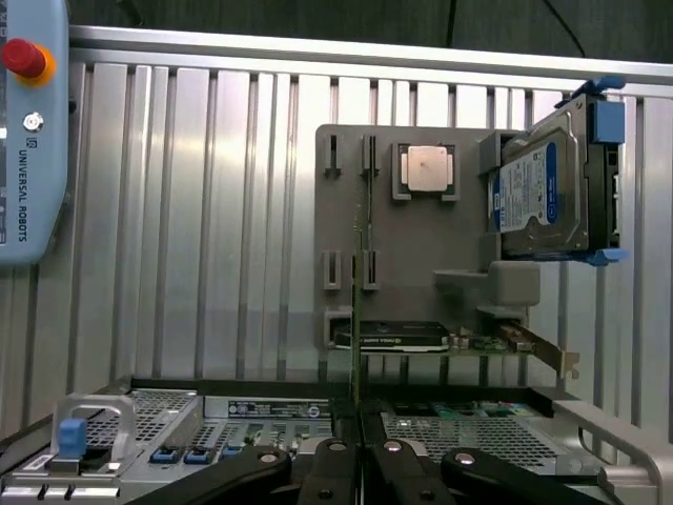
Estimate the camera's range to the point at 408,473. (Unit: inches) Number only.
3.6
Quick one: the point at 93,460 or the point at 149,226, which is farther out from the camera?
point at 149,226
camera to the point at 598,46 distance pls
(Unit: inches) Number only.
52.6
checking depth order, the point at 329,136 or the point at 654,456 nearer the camera?
point at 654,456
how far between the point at 329,136 and the point at 654,456
(Unit: inches) Number only.
13.1
I need the actual distance from the point at 93,460 to the point at 149,226, not the on-screen one. (Unit: inches) Number only.
8.6
